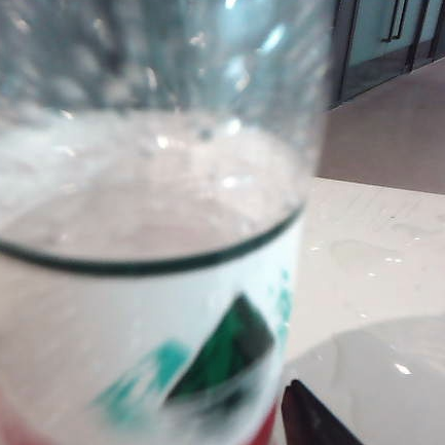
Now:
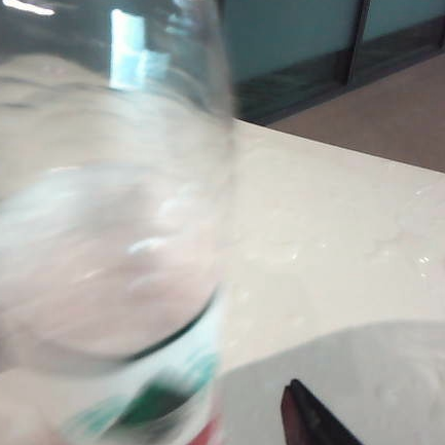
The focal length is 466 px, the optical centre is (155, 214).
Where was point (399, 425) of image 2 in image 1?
hidden
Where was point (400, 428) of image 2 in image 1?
hidden
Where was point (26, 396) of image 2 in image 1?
out of view
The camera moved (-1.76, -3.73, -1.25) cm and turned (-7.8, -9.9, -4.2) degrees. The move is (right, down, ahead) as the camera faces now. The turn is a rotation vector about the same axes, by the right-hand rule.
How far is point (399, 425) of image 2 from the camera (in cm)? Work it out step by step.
Match in image 1: hidden, so can't triangulate
Estimated depth ≈ 20.9 cm
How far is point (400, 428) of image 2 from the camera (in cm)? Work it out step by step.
Match in image 1: hidden, so can't triangulate
Estimated depth ≈ 20.8 cm
